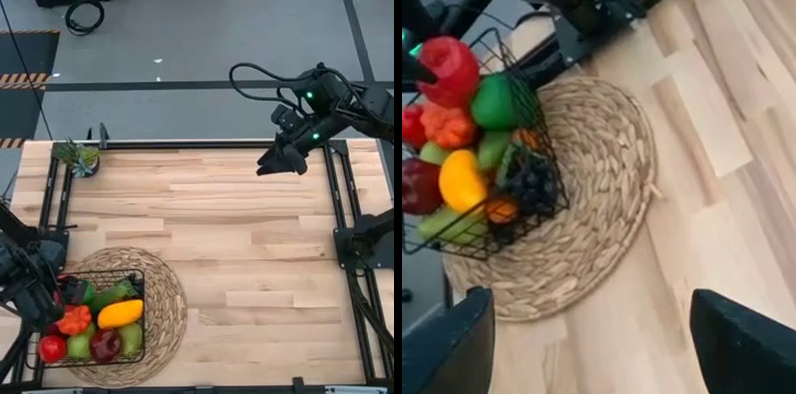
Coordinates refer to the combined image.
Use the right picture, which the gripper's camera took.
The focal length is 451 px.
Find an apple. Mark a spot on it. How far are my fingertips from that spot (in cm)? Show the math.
Where the fingertips would meet: pixel (599, 306), depth ≈ 10.9 cm
Apple: pixel (446, 65), depth ≈ 53.6 cm
Forward = object depth - fingertip depth = 53.6 - 10.9 = 42.7 cm
Right of the fingertips ≈ -14.1 cm
Down from the fingertips ≈ -21.5 cm
Total distance = √(forward² + right² + down²) = √(42.7² + (-14.1)² + (-21.5)²) = 49.8 cm
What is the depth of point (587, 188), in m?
0.594
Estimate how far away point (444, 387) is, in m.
0.070
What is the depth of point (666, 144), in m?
0.557
